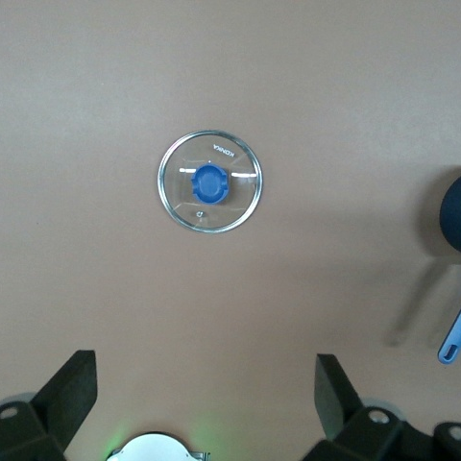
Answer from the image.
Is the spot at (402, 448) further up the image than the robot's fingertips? no
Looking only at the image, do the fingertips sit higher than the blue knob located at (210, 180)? no
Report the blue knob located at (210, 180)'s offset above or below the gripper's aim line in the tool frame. up: 11.0cm
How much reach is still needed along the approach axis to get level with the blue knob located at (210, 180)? 42.1cm
